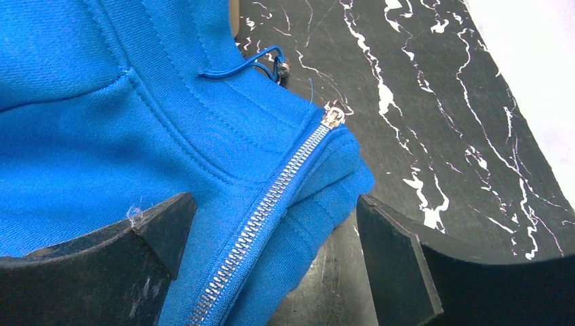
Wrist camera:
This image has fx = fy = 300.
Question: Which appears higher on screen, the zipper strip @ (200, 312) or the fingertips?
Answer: the fingertips

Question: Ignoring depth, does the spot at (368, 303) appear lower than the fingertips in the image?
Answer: yes

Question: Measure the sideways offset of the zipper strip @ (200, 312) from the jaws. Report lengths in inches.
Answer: left 1.1 inches

